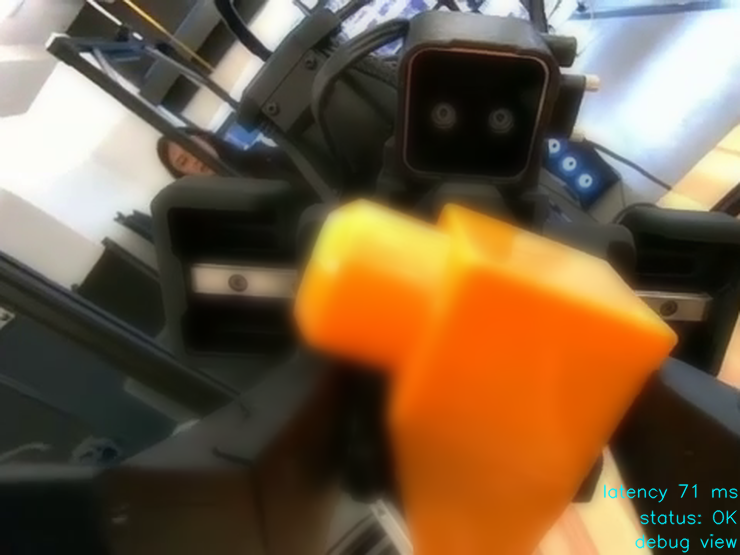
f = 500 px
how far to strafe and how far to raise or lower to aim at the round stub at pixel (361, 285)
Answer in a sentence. The offset is 22 millimetres left and 27 millimetres up.
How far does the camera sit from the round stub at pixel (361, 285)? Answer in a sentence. I'd estimate 77 millimetres.
